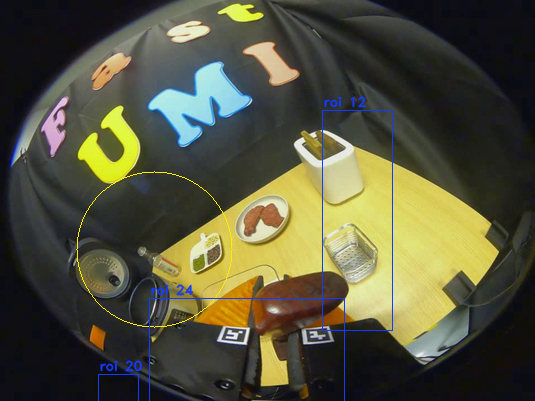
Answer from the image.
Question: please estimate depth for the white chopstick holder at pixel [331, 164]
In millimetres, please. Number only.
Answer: 383

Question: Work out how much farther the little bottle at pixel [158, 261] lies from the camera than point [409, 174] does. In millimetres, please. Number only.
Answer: 144

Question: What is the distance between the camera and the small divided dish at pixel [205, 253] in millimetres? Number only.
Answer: 596

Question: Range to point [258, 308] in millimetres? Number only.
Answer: 69

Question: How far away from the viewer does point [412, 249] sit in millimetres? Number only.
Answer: 267

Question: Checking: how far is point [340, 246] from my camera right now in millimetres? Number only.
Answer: 334

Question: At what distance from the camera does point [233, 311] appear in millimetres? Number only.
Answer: 88

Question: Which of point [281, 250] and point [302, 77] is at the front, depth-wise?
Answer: point [281, 250]

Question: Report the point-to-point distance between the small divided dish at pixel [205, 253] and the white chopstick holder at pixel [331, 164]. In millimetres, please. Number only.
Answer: 529

